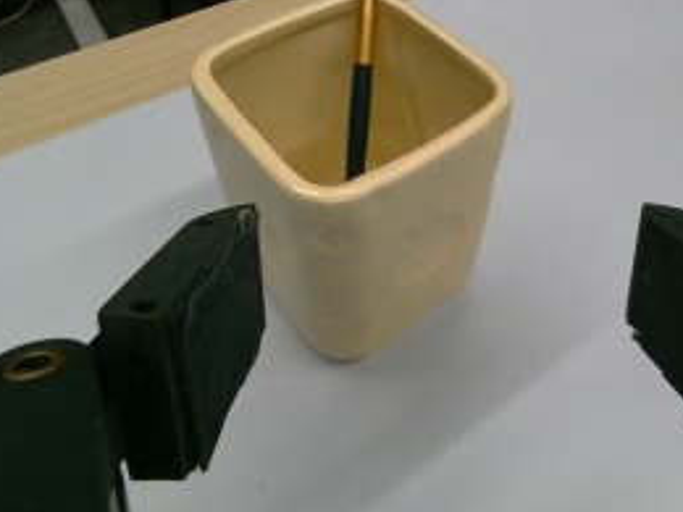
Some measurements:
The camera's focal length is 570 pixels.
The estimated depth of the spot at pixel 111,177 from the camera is 31 centimetres.
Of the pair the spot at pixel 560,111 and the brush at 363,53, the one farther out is the spot at pixel 560,111.
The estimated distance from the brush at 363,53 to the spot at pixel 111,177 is 17 centimetres.
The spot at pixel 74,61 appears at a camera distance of 41 centimetres.
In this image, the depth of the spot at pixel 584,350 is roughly 24 centimetres.
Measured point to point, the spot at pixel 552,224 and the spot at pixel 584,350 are 7 centimetres apart.
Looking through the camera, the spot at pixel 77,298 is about 27 centimetres away.
